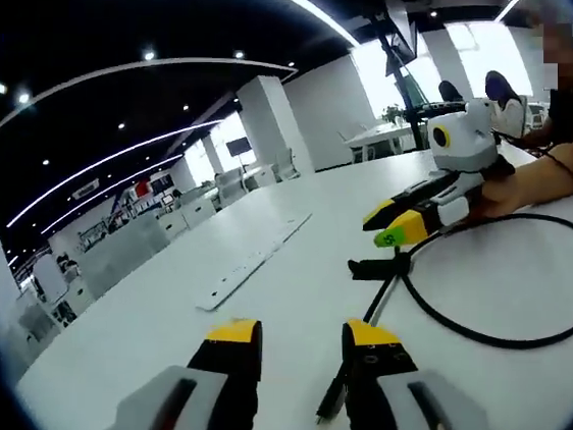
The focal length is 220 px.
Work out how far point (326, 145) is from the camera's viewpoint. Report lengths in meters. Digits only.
5.0

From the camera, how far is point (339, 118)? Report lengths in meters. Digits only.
4.5

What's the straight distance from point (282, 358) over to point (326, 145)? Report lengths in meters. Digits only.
5.3

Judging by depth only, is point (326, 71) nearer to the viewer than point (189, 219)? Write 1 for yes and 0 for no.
0

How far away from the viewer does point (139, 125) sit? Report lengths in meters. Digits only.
3.5

